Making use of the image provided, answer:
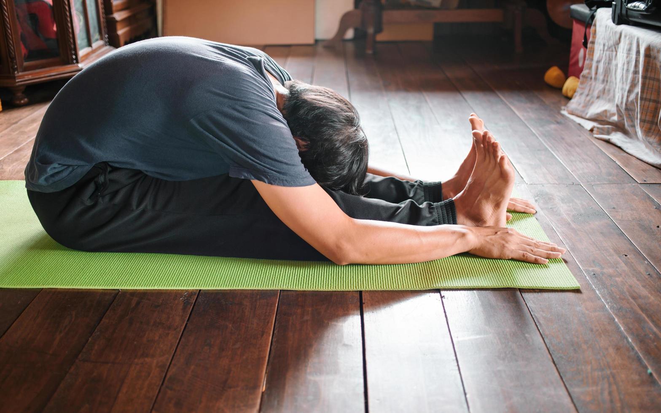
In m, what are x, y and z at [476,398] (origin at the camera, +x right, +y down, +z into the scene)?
(0.27, 0.35, 1.03)

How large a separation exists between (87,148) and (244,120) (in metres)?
0.40

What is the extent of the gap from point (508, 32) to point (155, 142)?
4.00m

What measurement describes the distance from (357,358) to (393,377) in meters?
0.09

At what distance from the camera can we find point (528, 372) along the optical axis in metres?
1.09

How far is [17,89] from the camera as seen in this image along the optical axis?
281 centimetres

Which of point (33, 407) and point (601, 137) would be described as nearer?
point (33, 407)

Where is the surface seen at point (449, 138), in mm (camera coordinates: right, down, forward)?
(517, -294, 2457)

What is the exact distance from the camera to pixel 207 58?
1217mm

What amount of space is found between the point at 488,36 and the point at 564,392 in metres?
4.15

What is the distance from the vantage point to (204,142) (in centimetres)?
126

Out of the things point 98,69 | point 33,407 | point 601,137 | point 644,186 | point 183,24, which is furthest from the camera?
point 183,24

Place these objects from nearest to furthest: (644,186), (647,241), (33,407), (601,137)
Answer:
(33,407) < (647,241) < (644,186) < (601,137)

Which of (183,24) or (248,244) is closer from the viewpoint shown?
(248,244)

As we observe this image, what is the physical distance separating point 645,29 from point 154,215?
2.09 meters

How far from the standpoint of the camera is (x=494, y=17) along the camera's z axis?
413 cm

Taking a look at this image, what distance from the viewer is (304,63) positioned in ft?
12.5

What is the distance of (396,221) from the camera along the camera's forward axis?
4.94 ft

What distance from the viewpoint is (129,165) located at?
1363mm

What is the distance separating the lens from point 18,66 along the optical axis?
2.75 metres

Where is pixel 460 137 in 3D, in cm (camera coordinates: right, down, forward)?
(57, -30, 247)

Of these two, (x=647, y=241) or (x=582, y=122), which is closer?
(x=647, y=241)

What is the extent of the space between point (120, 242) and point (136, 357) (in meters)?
0.42
